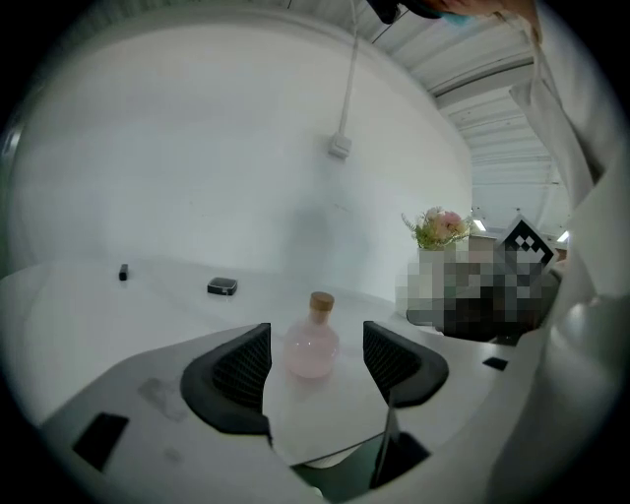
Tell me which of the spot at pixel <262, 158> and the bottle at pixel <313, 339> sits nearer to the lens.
bottle at pixel <313, 339>
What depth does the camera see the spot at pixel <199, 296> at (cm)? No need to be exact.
27
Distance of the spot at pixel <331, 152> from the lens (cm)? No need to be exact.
56
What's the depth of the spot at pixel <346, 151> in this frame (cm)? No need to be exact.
55
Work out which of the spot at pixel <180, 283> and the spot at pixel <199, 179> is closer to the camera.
spot at pixel <180, 283>
